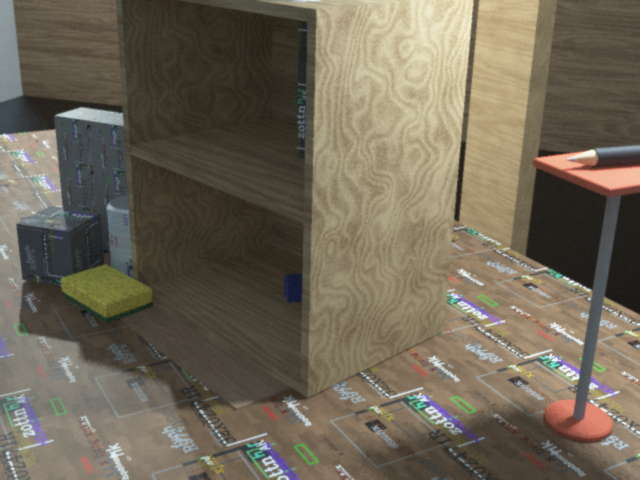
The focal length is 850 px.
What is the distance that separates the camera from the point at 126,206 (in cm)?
115.8

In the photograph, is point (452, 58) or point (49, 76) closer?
point (452, 58)

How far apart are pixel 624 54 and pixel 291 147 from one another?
350.5cm

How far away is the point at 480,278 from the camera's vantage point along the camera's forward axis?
1240 mm

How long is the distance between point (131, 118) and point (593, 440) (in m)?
0.653

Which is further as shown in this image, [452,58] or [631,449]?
[452,58]

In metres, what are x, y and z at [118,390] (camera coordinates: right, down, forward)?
(-0.221, 0.165, 0.936)

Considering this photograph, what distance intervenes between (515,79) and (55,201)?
1431mm

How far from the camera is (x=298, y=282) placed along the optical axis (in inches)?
43.69

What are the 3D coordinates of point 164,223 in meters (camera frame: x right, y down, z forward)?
(-0.209, -0.022, 1.144)

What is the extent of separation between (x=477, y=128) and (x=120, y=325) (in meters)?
1.756

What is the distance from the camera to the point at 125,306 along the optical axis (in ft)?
3.572

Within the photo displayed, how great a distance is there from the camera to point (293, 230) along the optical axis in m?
1.250

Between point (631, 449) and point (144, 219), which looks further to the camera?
point (144, 219)

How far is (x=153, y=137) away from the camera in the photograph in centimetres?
109.2

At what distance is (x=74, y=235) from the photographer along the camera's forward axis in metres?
1.151

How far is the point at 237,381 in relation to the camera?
95.5 cm
